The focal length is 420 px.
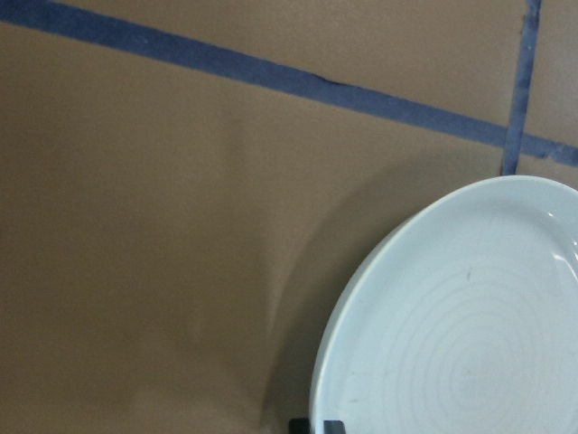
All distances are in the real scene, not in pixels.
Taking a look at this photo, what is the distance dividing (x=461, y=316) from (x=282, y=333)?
84 mm

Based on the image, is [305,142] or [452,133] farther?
[452,133]

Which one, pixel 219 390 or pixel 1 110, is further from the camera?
pixel 219 390

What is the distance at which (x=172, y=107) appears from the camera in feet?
0.459

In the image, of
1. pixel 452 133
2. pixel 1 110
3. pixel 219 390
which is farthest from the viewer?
pixel 452 133

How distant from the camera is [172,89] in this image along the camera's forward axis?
0.458 ft

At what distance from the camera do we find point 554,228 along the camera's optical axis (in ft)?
0.643

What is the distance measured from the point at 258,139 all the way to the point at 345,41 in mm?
51

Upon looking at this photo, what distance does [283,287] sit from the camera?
0.521ft

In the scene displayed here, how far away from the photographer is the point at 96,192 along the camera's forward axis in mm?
134

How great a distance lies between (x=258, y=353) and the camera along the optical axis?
157 mm

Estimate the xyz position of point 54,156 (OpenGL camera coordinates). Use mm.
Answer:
(-72, 19, -129)

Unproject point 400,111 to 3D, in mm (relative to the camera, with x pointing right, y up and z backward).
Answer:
(45, 44, -171)

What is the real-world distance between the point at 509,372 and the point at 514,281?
0.044 metres

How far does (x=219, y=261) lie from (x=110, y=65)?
0.239 ft

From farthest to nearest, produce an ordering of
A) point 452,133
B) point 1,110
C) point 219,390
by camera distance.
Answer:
point 452,133 → point 219,390 → point 1,110

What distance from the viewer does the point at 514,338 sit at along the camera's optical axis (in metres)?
0.200

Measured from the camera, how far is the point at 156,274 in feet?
0.467

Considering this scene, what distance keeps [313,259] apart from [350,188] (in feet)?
0.103

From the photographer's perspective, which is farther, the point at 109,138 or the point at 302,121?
the point at 302,121

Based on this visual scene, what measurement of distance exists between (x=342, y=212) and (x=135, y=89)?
0.086 metres

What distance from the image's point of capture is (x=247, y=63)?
0.484 feet

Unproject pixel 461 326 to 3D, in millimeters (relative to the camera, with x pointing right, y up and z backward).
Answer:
(77, -48, -188)
